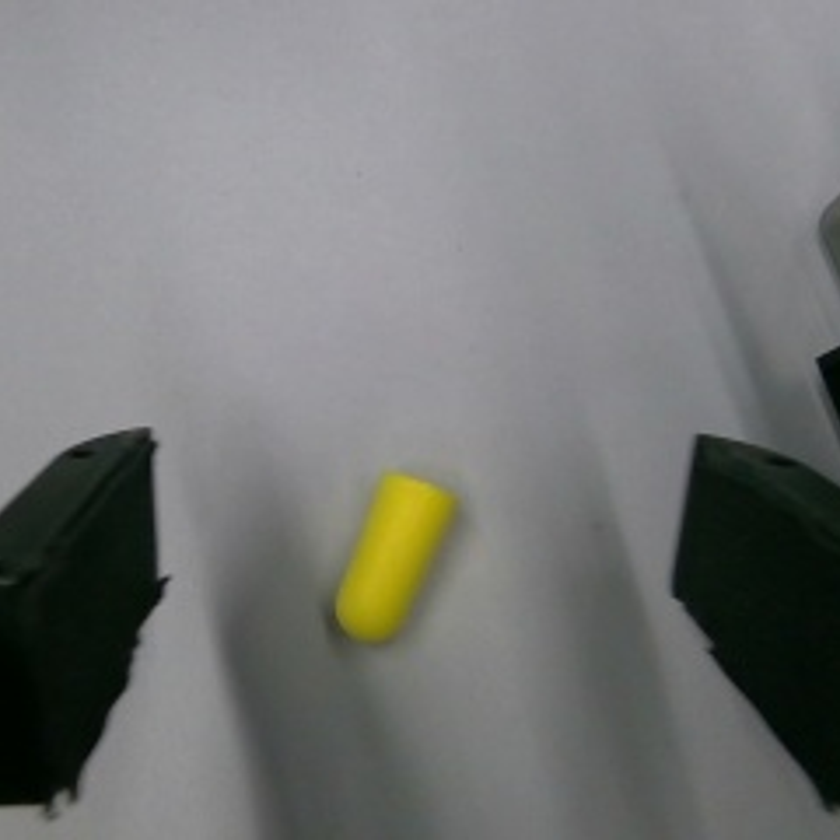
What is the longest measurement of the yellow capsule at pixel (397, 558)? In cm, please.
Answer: 2.4
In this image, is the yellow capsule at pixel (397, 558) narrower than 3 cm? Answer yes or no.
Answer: Yes.
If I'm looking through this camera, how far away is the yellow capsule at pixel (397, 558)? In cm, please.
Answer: 10.9
